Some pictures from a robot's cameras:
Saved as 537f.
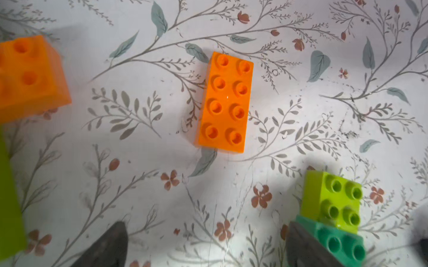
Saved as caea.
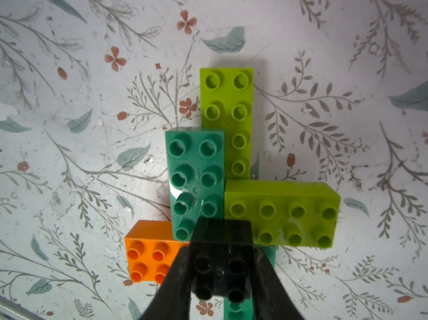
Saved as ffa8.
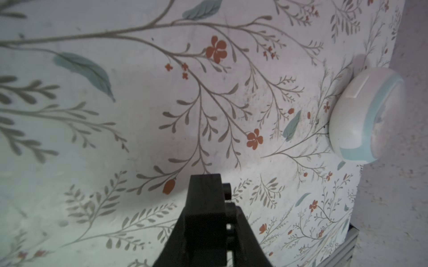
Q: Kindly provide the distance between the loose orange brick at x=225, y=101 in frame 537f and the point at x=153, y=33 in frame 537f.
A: 76 millimetres
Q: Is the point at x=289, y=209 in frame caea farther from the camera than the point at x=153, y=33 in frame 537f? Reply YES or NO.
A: NO
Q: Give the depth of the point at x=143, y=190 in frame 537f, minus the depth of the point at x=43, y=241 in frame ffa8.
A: 50 millimetres
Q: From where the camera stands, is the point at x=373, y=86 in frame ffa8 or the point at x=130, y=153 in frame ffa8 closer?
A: the point at x=130, y=153 in frame ffa8
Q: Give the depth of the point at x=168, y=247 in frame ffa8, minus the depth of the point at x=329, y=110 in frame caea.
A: -56 millimetres
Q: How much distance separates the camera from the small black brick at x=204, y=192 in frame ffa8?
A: 89 millimetres
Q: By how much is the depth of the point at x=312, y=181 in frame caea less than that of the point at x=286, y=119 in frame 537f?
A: 27 millimetres
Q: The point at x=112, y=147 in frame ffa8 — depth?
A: 88 millimetres
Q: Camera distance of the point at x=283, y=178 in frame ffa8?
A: 173 millimetres
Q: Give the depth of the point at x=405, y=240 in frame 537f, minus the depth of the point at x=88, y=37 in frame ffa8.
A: 94 millimetres
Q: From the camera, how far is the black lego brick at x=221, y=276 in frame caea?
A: 88 millimetres
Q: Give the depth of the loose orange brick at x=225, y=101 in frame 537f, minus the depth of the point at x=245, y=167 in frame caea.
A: 25 millimetres
